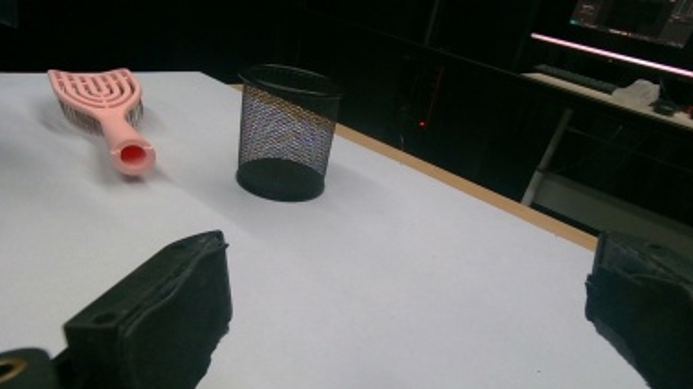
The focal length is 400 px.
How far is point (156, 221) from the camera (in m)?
0.287
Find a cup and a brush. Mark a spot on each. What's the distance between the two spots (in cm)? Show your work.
Cup: at (286, 129), depth ≈ 32.2 cm
Brush: at (101, 105), depth ≈ 36.4 cm
Offset in the image plane ≈ 18.3 cm
Depth offset = 36.4 − 32.2 = 4.2 cm
Distance = √(offset in the image plane² + depth offset²) = √(18.3² + 4.2²) = 18.8 cm
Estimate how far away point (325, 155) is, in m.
0.357
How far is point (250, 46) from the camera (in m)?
1.449
